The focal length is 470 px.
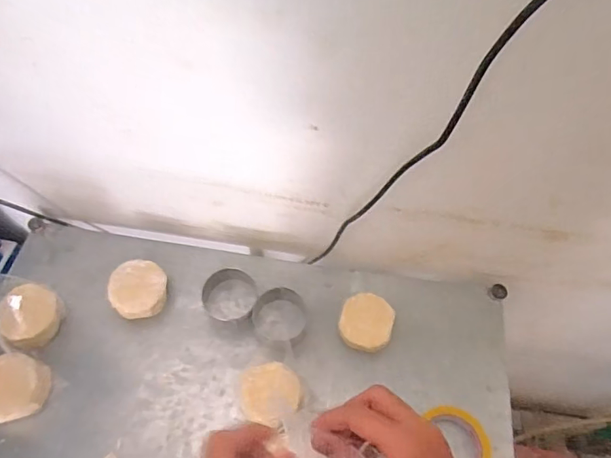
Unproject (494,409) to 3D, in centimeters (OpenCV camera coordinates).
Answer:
(26.2, 25.1, 65.4)

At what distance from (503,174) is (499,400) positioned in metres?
0.322

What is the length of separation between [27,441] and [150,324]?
21.3 centimetres

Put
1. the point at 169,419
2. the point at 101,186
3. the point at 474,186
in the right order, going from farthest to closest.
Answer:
1. the point at 101,186
2. the point at 169,419
3. the point at 474,186

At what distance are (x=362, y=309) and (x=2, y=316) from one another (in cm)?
50.0

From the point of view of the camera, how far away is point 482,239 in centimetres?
66.0

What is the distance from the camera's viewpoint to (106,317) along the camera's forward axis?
72.0 centimetres

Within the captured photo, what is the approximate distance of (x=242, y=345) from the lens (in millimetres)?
707

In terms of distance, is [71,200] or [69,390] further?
[71,200]

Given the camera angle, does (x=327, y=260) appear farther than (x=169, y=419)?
Yes

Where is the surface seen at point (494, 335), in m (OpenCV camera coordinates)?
(0.282, 0.159, 0.704)

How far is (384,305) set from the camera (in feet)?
2.320

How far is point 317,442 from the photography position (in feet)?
1.207

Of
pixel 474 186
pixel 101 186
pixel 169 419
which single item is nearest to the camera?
pixel 474 186

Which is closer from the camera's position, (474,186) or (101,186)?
(474,186)

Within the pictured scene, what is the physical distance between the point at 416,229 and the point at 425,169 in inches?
4.65

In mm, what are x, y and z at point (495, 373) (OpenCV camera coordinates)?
(274, 209, 680)

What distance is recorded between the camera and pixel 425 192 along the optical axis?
1.967 ft

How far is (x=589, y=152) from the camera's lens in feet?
1.692

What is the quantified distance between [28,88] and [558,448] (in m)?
1.482

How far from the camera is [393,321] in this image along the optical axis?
0.712 meters

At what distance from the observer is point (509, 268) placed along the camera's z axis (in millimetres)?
707

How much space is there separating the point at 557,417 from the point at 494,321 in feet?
2.729
